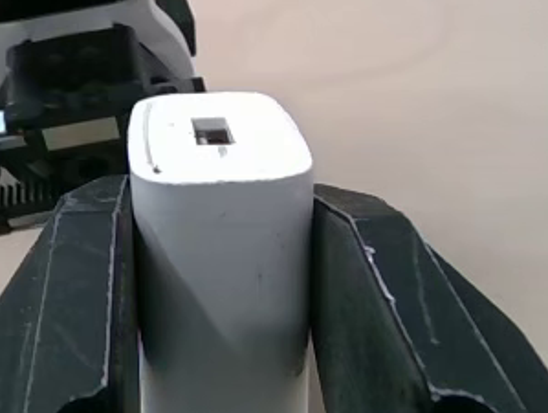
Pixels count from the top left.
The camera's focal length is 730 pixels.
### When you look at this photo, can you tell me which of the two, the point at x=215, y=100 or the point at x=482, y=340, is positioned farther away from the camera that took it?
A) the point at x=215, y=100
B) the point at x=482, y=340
A) the point at x=215, y=100

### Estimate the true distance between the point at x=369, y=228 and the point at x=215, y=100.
3 cm

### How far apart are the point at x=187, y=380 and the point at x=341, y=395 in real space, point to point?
2 cm

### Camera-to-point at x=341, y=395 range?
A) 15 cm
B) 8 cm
B) 8 cm

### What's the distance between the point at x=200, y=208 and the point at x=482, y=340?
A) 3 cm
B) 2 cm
A) 3 cm

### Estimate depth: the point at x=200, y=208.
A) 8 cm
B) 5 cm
A) 8 cm

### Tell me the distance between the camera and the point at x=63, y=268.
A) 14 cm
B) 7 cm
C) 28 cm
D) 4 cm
B) 7 cm

